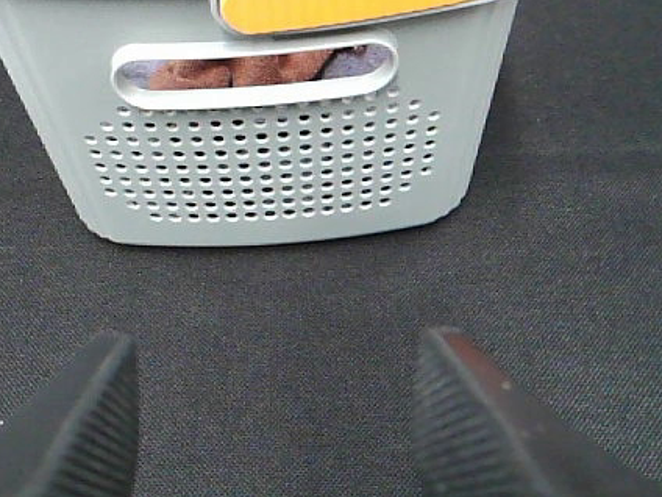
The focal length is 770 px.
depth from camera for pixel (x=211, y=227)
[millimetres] 414mm.
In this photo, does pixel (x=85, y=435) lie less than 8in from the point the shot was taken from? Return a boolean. True
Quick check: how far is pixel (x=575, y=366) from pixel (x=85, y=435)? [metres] 0.344m.
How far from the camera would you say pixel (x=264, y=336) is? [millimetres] 408mm.
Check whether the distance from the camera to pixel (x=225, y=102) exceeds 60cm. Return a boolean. False
